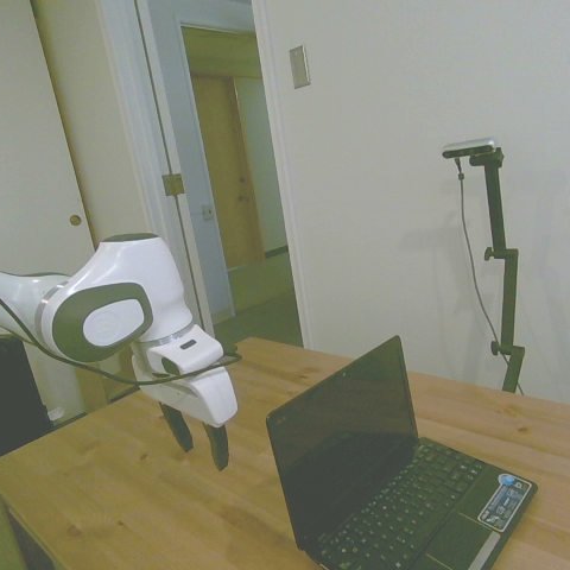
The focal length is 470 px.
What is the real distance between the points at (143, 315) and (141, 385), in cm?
20.6
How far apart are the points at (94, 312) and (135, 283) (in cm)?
6.1
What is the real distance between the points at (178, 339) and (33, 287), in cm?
18.0
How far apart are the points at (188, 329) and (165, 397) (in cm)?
12.4
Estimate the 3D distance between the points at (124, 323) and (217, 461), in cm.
25.4
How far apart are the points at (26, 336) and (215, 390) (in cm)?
23.2
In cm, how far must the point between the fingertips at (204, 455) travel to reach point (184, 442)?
4.2
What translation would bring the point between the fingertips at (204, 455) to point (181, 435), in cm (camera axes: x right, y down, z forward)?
-4.0, -2.6, 1.3
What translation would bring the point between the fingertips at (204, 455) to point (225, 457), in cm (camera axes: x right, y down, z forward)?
3.7, -0.9, -3.3
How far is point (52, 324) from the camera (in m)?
0.501
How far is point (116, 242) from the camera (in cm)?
55.7
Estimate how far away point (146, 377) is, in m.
0.686
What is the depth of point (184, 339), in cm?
60.9
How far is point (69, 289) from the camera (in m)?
0.517
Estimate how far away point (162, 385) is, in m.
0.661
